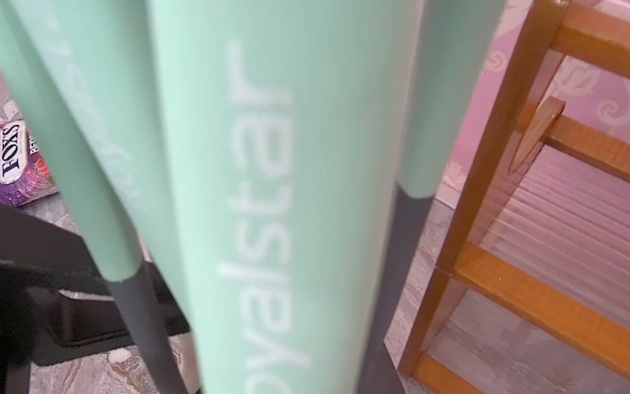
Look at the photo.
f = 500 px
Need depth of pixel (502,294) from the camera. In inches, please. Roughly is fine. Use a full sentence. Pixel (502,294) is at a depth of 11 inches.
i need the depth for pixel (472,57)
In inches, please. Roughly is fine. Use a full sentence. Relative to the camera, pixel (472,57) sits at a depth of 3 inches.
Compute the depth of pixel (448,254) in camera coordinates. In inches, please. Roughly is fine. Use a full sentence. Pixel (448,254) lies at roughly 11 inches from the camera.
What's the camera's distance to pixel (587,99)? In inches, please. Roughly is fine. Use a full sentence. The distance from the camera to pixel (587,99) is 17 inches.
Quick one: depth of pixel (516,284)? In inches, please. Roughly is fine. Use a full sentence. Pixel (516,284) is at a depth of 11 inches.
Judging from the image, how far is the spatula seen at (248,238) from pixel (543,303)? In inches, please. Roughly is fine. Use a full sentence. The distance of the spatula seen at (248,238) from pixel (543,303) is about 11 inches.
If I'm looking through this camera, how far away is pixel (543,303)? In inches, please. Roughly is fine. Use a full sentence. Along the camera's viewing axis, pixel (543,303) is 11 inches out.
